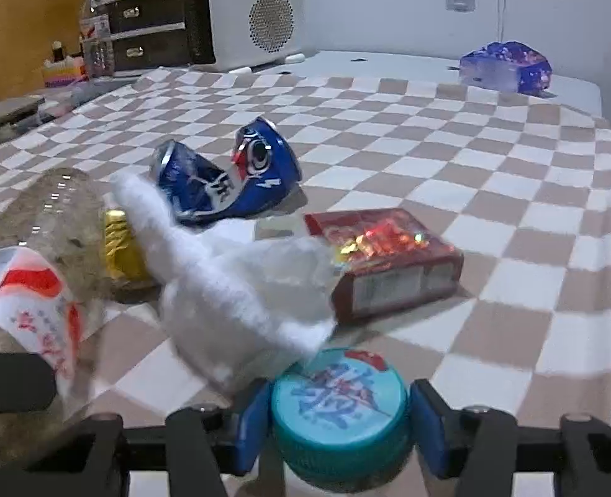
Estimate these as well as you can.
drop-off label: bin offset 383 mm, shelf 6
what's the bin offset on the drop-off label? 383 mm
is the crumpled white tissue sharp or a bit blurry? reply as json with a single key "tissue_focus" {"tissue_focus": "a bit blurry"}
Work out how much farther the point at (126, 120) lies from the camera than the teal cap at (339, 414) does. That's about 449 mm.
Tell me the distance from the viewpoint to the point at (185, 189). It's 272 mm away.
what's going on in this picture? a gripper is at a bottle cap on a table covered with a cloth, with a crumpled tissue, a crushed can, a small box and a bottle lying around.
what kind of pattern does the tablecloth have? it has a checkered pattern of white and brownish-grey squares.
